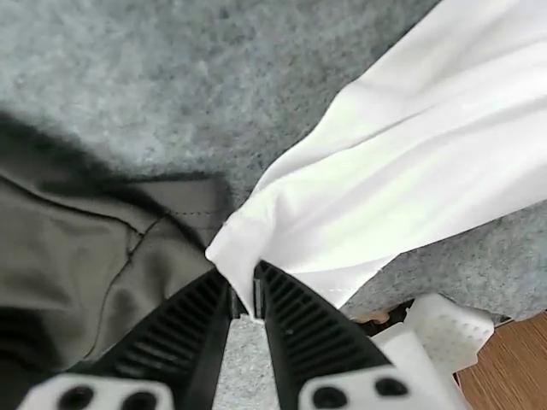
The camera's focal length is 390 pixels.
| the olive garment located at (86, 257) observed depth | 0.127 m |
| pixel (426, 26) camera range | 0.113 m |
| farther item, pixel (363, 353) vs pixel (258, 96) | Pixel (258, 96) |
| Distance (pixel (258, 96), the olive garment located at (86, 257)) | 0.076 m |
